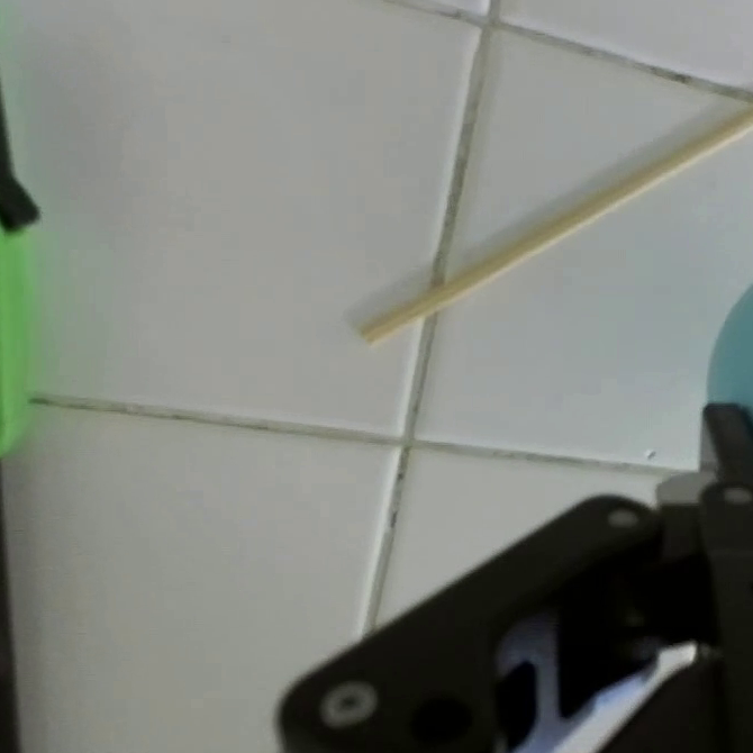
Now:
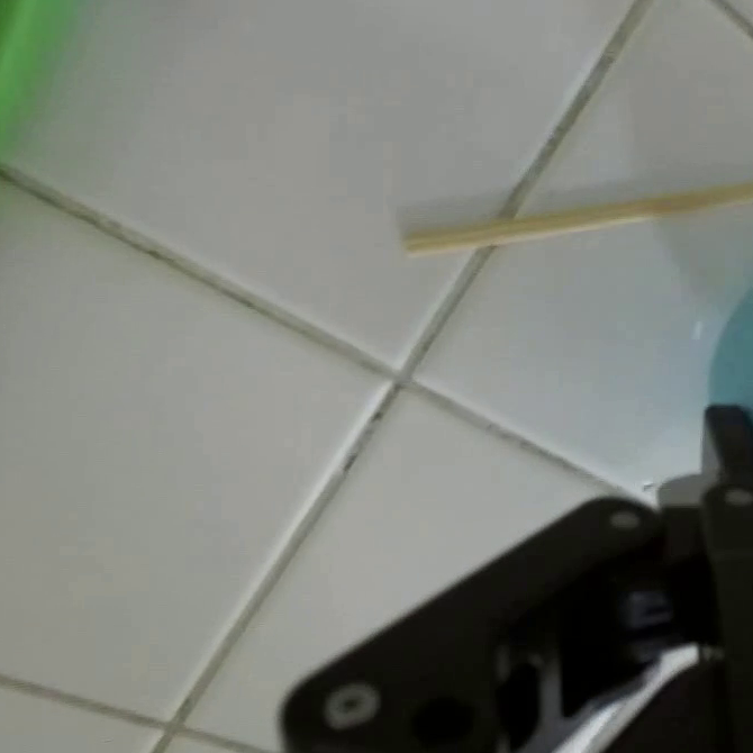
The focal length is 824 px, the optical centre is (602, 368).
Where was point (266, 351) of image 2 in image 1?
[292, 458]
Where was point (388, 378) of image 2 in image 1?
[395, 445]
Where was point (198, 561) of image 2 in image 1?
[307, 631]
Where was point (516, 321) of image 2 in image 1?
[481, 363]
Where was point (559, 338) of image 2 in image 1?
[523, 363]
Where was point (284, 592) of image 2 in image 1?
hidden
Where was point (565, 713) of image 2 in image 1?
on the gripper
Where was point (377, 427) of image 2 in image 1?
[403, 485]
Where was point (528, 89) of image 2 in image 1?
[412, 176]
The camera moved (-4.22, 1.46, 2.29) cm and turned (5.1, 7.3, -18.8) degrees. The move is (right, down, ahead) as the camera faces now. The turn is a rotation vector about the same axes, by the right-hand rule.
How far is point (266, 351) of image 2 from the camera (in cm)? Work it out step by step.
Match in image 1: (292, 458)
Lens distortion: small
Without the rotation = (292, 458) rotated by (-5.1, -7.3, 18.8) degrees = (138, 409)
Disparity in x = 138 - 266 = -128 px
Pixels from centre = 138 - 602 = -464 px
Depth = (focal length * move right - pixels from centre * move ahead) / disparity = (824 * (-4.22) - (-464) * 2.29) / (-128) = (-3477.28 - (-1062.56)) / (-128) = -2414.72 / (-128) = 18.9 cm
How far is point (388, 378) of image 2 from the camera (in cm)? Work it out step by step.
Match in image 1: (395, 445)
Lens distortion: small
Without the rotation = (395, 445) rotated by (-5.1, -7.3, 18.8) degrees = (251, 431)
Disparity in x = 251 - 388 = -137 px
Pixels from centre = 251 - 602 = -351 px
Depth = (focal length * move right - pixels from centre * move ahead) / disparity = (824 * (-4.22) - (-351) * 2.29) / (-137) = (-3477.28 - (-803.79)) / (-137) = -2673.49 / (-137) = 19.5 cm
